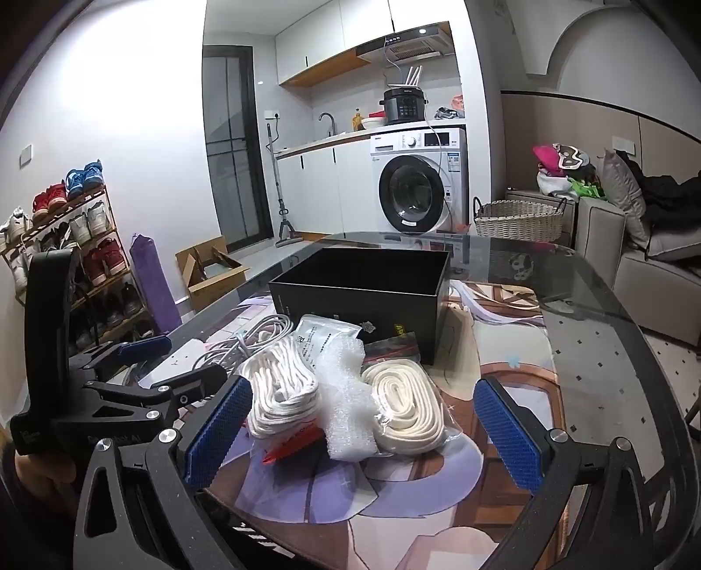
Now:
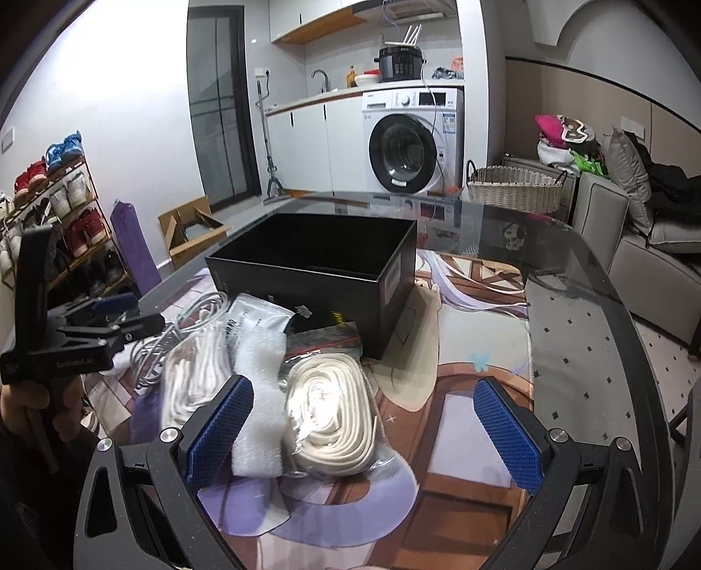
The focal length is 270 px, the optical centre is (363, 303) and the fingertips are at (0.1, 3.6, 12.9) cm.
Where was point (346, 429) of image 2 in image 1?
[421, 413]
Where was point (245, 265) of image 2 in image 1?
[310, 287]
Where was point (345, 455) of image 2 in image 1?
[424, 432]
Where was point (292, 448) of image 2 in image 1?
[379, 431]
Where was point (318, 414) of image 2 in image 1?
[395, 403]
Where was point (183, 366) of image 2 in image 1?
[264, 372]
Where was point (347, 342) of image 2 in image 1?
[406, 351]
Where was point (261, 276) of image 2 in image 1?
[326, 297]
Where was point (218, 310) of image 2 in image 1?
[282, 330]
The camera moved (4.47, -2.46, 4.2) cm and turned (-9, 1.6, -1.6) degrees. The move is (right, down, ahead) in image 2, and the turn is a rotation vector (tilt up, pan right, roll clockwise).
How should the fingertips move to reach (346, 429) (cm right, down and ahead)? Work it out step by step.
Match in image 1: (421, 413)
Lens distortion: too large to triangulate
Depth by eye ≈ 14.6 cm
Right of the camera ≈ -1.0 cm
Down from the camera ≈ 7.4 cm
Offset = (right, down, depth) - fingertips = (-1.0, 7.4, 14.6) - (0.1, 3.6, 12.9) = (-1.1, 3.8, 1.7) cm
Would closing now pinch that exact spot? no
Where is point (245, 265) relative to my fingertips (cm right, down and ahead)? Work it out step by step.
Match in image 1: (310, 287)
Lens distortion: too large to triangulate
Depth by eye ≈ 21.1 cm
Right of the camera ≈ -10.0 cm
Down from the camera ≈ -3.3 cm
Offset = (right, down, depth) - fingertips = (-10.0, -3.3, 21.1) - (0.1, 3.6, 12.9) = (-10.1, -6.9, 8.2) cm
Would closing now pinch that exact spot? no
